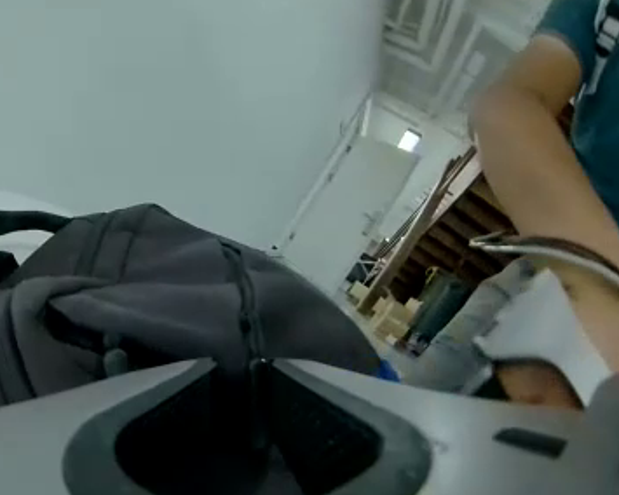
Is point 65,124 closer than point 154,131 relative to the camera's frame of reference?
Yes

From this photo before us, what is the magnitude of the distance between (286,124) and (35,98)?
103.4 centimetres

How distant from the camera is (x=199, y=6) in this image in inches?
16.31

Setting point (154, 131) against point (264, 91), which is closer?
point (154, 131)

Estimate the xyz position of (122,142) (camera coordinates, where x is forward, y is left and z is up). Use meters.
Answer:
(0.469, 0.412, 0.244)

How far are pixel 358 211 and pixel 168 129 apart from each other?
231.2cm

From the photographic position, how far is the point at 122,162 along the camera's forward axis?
0.504 m

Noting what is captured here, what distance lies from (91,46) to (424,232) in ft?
9.853

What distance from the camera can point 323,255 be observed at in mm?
2708

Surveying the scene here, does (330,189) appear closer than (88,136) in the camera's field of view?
No

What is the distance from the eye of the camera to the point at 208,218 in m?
1.050

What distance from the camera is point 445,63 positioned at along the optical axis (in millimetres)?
1843

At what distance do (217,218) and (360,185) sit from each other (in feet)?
6.340

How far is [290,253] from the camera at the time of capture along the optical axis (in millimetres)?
2711

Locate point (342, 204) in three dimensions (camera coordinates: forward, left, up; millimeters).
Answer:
(2722, -343, 431)

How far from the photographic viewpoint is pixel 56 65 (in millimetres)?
246

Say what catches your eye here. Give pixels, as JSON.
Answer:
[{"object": "backpack", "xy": [138, 291]}]

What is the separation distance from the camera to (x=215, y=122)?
2.361 feet
